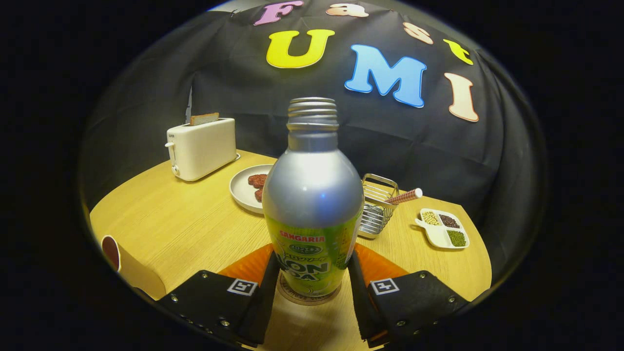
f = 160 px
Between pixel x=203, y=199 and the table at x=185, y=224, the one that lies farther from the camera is pixel x=203, y=199.
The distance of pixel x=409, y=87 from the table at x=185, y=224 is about 0.809 m.
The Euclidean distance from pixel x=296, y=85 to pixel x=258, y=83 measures 0.210 m.
